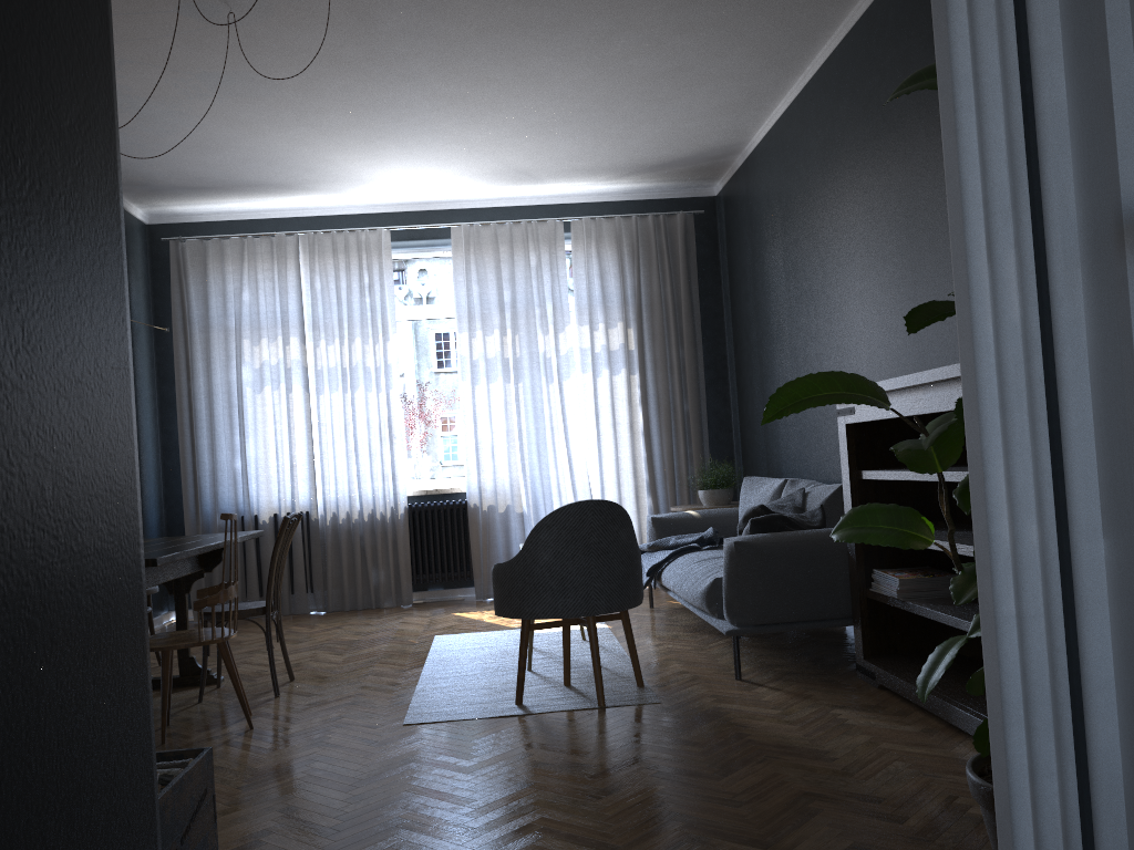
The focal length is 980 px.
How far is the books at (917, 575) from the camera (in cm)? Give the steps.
Endpoints: (872, 576), (949, 573)
Actual span ≈ 29.4 cm
Span in pixels = √((949 − 872)² + (576 − 573)²) = 77 px
Distance = focal length × actual span ÷ span in pixels = 980 × 29.4 ÷ 77 = 374.2 cm
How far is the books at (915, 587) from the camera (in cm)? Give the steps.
Endpoints: (872, 585), (948, 589)
Actual span ≈ 28.8 cm
Span in pixels = √((948 − 872)² + (589 − 585)²) = 76 px
Distance = focal length × actual span ÷ span in pixels = 980 × 28.8 ÷ 76 = 371.4 cm
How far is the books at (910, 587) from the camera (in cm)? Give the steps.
Endpoints: (871, 586), (948, 590)
Actual span ≈ 29.3 cm
Span in pixels = √((948 − 871)² + (590 − 586)²) = 77 px
Distance = focal length × actual span ÷ span in pixels = 980 × 29.3 ÷ 77 = 372.9 cm
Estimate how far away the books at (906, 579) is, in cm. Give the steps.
Endpoints: (872, 577), (952, 575)
Actual span ≈ 30.6 cm
Span in pixels = √((952 − 872)² + (577 − 575)²) = 80 px
Distance = focal length × actual span ÷ span in pixels = 980 × 30.6 ÷ 80 = 374.9 cm
